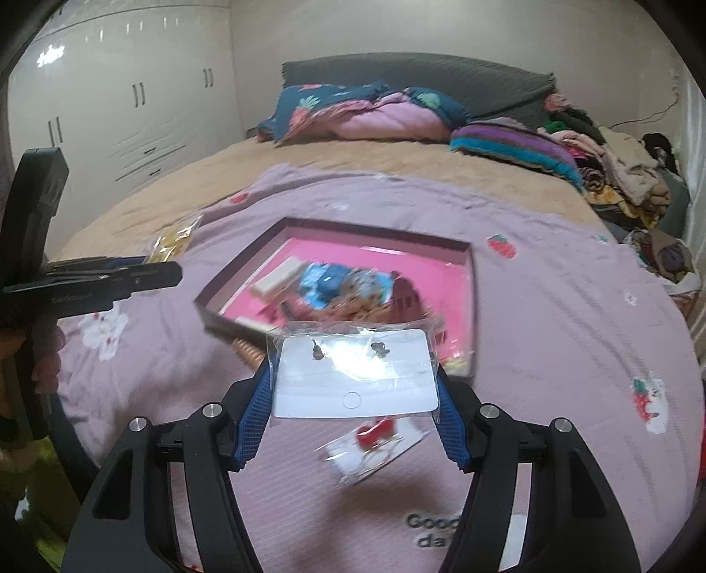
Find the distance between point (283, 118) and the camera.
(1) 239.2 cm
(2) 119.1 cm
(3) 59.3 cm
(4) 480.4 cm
(2) 119.1 cm
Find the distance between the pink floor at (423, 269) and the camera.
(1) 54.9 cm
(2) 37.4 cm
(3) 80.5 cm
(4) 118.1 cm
(2) 37.4 cm
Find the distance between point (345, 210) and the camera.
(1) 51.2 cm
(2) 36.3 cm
(1) 51.2 cm
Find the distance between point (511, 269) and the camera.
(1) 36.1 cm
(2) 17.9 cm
(1) 36.1 cm
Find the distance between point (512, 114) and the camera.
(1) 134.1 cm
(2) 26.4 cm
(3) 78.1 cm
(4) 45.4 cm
(1) 134.1 cm
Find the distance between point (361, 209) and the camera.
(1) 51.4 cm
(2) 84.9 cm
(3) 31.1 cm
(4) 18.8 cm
(1) 51.4 cm
